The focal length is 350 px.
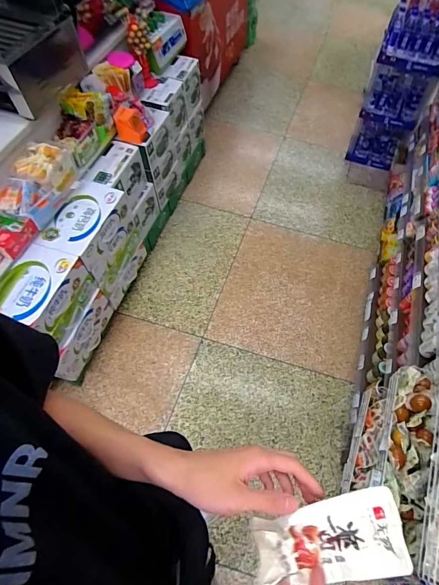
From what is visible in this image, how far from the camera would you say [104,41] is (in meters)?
1.502

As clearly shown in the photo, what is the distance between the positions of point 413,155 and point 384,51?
21.20 inches

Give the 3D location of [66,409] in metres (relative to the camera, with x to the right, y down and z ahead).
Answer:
(-0.180, 0.141, 0.456)

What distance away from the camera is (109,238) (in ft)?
4.724

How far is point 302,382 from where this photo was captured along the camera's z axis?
5.287 feet

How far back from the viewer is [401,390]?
0.777m

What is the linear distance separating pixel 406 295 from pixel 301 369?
58.5 cm

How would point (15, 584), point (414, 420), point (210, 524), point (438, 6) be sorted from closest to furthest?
point (15, 584) < point (414, 420) < point (210, 524) < point (438, 6)

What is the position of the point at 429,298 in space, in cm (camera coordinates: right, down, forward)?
(74.8, 2.0, 115.8)

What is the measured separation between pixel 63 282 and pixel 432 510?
118.9 centimetres

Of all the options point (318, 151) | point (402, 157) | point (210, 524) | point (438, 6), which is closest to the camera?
point (210, 524)

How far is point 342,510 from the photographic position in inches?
14.31

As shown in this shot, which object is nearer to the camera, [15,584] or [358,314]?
[15,584]

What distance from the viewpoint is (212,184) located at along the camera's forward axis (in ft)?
7.148

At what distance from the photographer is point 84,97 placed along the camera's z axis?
1.421 metres

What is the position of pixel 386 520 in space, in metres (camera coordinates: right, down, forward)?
(0.177, 0.240, 0.354)

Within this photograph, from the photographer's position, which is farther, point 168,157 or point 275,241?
point 275,241

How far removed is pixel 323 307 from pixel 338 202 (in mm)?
742

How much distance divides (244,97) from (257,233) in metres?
1.193

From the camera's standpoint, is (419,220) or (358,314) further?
(358,314)

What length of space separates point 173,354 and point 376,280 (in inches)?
42.06

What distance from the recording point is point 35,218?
128.9 centimetres

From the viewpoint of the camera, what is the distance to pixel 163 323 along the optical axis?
1.769m
